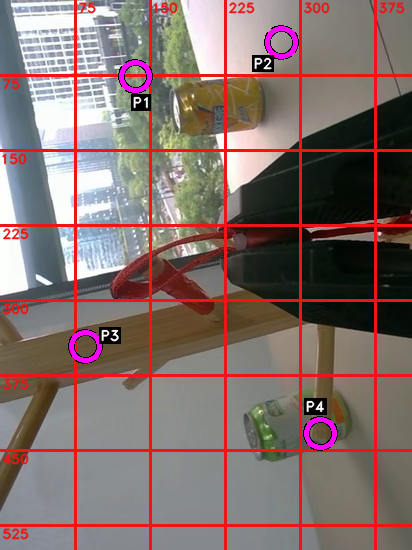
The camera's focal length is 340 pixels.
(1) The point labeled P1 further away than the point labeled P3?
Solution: yes
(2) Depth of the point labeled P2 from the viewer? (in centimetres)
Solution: 34.9 cm
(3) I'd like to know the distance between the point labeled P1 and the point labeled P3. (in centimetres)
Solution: 125.4 cm
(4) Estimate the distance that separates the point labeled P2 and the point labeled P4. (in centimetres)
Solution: 37.2 cm
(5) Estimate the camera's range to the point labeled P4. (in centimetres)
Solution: 15.0 cm
